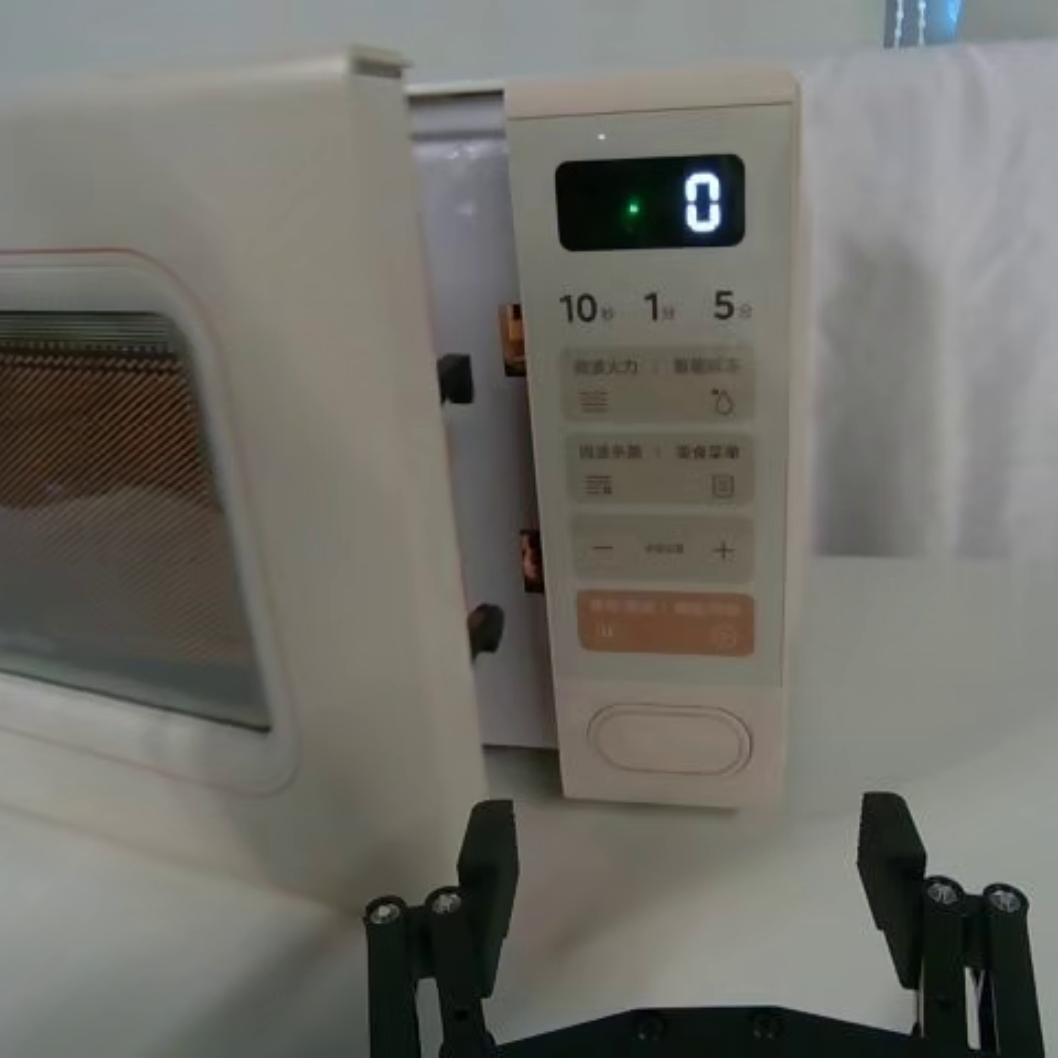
depth of the plain pill-shaped button at pixel (671, 737) (m) = 0.306
the plain pill-shaped button at pixel (671, 737) longest visible dimension (m) = 0.058
length estimate for the orange key at pixel (666, 627) (m) = 0.058
the orange key at pixel (666, 627) observed depth (m) = 0.290
